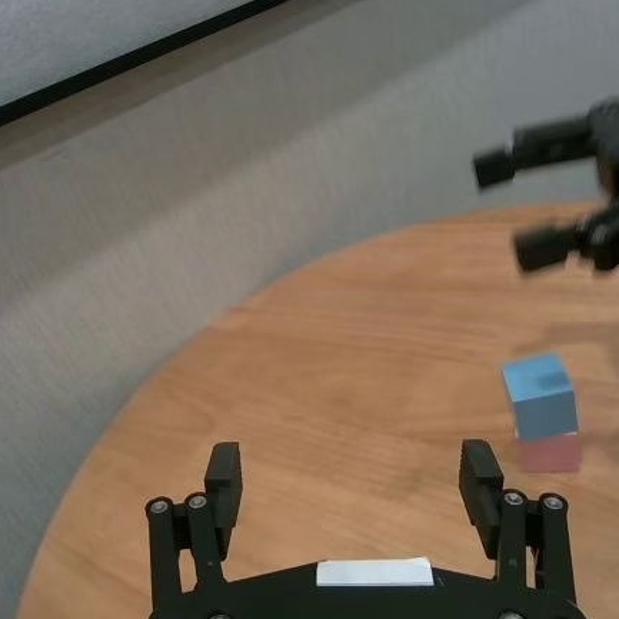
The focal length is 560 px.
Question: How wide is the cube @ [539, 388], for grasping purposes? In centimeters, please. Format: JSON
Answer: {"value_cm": 3.0}

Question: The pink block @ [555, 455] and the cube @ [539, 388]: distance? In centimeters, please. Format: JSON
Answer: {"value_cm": 4.6}

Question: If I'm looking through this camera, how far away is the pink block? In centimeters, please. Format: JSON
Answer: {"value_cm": 29.9}

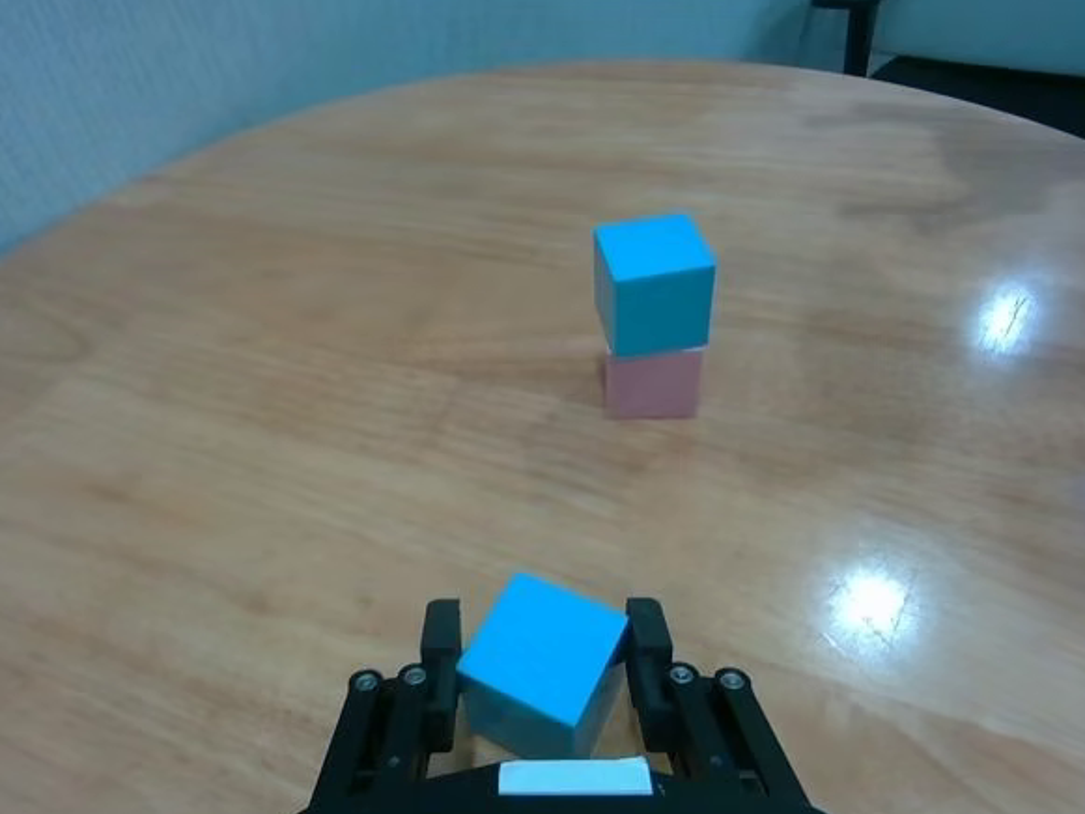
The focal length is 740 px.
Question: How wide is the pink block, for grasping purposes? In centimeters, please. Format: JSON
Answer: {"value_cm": 3.0}

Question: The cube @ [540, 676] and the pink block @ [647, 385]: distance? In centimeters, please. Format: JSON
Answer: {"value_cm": 11.4}

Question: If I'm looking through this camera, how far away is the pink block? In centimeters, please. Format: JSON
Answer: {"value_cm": 24.1}

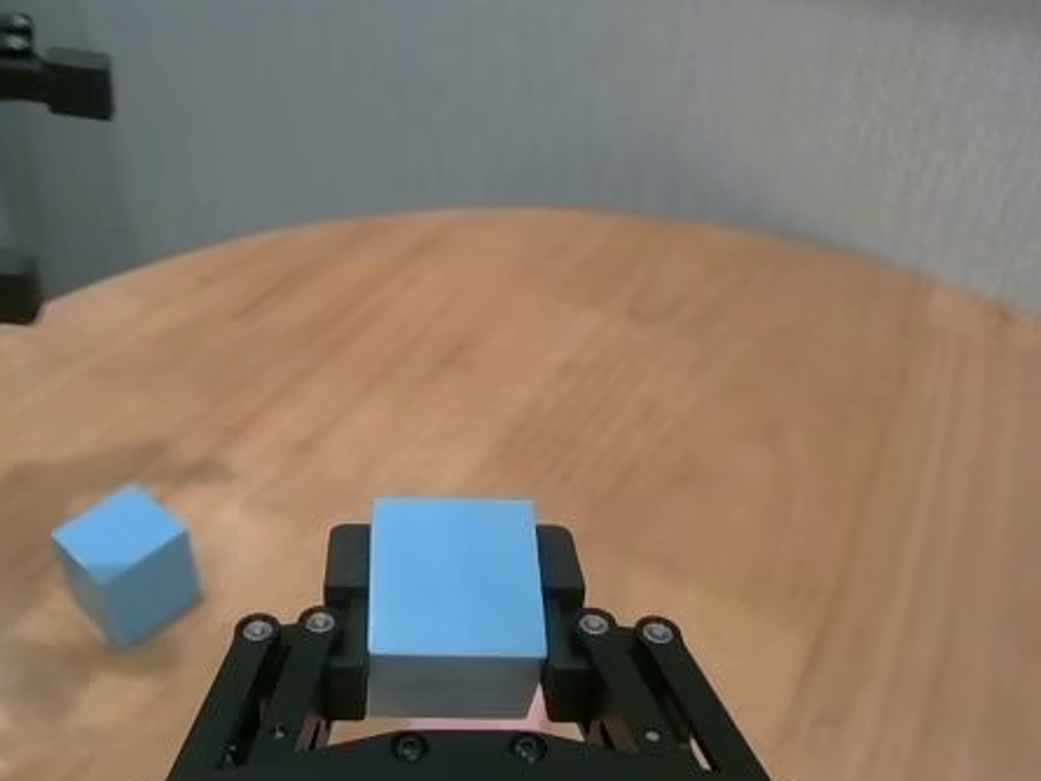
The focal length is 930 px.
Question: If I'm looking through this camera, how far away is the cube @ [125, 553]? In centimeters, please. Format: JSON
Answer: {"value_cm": 27.1}

